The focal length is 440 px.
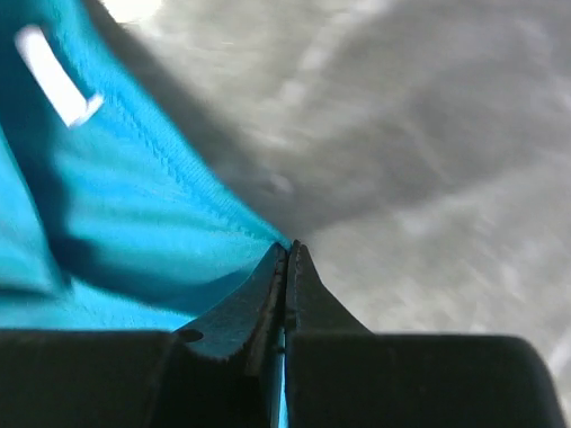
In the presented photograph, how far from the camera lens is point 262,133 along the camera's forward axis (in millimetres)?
143

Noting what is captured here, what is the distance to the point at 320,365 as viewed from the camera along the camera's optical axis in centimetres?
3.3

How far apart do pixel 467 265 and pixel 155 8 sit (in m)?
0.141

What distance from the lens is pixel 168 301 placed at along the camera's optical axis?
0.171m

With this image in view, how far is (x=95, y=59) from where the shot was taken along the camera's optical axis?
128mm

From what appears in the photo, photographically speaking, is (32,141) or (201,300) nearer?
(32,141)

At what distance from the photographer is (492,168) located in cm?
14.9

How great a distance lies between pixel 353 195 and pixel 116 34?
9.0cm

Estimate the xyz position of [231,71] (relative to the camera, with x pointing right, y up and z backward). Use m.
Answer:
(-0.016, 0.043, -0.133)

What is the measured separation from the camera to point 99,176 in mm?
147

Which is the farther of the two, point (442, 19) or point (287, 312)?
point (442, 19)

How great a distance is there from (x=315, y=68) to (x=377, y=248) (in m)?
0.071

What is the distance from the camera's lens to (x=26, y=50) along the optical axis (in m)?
0.128

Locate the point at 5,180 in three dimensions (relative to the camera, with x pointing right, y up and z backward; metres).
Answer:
(-0.089, 0.011, -0.143)

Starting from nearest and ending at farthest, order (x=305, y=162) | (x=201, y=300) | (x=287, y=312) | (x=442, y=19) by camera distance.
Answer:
(x=287, y=312), (x=442, y=19), (x=305, y=162), (x=201, y=300)

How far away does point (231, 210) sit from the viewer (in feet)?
0.498

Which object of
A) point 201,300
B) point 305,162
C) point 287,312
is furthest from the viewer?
point 201,300

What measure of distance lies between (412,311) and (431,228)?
0.040 metres

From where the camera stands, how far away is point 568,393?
0.685ft

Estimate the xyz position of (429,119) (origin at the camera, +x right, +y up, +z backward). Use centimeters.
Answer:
(4.7, 3.1, -14.1)

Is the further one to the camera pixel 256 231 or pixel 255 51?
pixel 256 231

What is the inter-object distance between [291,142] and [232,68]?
30 millimetres

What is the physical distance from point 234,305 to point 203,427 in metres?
0.048
